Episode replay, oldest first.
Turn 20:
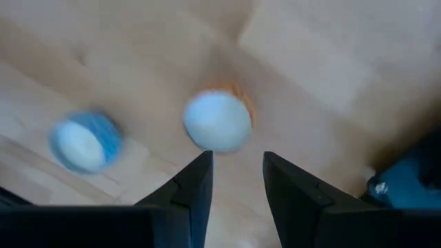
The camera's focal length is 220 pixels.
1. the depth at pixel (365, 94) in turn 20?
18.9 centimeters
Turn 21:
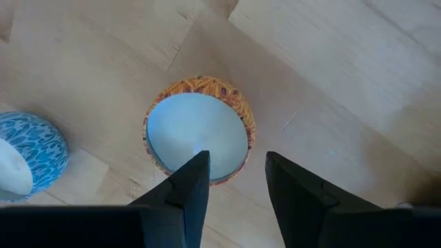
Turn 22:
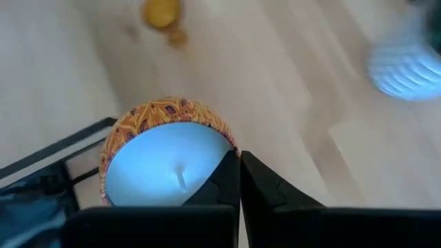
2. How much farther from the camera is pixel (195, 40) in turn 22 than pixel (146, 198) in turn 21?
37.3 centimeters
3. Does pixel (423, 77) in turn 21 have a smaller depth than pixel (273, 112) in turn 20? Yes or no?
yes
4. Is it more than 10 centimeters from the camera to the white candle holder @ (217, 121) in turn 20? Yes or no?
yes
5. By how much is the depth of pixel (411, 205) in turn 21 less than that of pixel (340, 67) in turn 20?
3.2 centimeters
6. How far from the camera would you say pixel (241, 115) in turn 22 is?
40.7 centimeters
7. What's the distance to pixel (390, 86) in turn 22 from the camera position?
36.0 centimeters
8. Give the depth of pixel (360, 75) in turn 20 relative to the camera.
18.4 centimeters
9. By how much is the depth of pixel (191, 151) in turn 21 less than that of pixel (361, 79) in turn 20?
6.3 centimeters
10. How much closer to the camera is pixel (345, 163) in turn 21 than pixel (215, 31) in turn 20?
4.0 centimeters
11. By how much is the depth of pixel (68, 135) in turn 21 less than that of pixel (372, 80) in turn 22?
21.7 centimeters
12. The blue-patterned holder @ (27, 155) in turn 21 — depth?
14.1 centimeters
